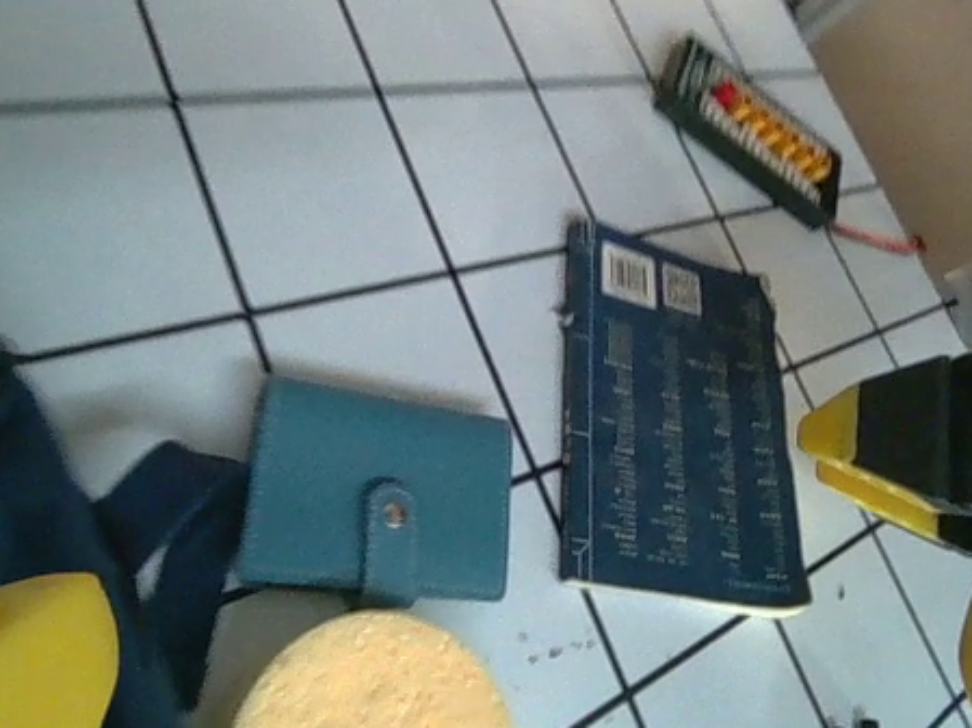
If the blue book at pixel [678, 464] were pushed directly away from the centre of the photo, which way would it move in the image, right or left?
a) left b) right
b
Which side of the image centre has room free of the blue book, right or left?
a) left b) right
a
